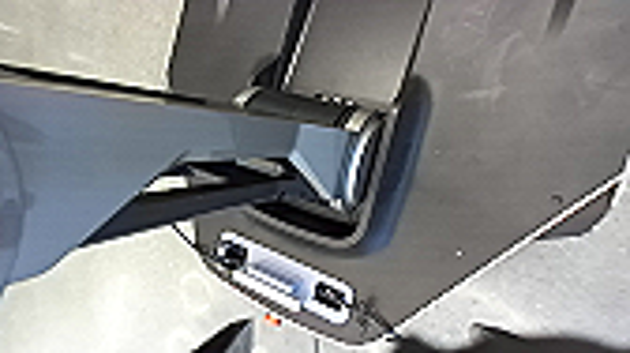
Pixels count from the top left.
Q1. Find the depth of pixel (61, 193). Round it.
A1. 6 in

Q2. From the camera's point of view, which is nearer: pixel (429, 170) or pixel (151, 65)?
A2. pixel (429, 170)

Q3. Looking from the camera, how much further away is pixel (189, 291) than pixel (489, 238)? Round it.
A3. 28 in

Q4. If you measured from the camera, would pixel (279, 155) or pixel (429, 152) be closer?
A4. pixel (279, 155)

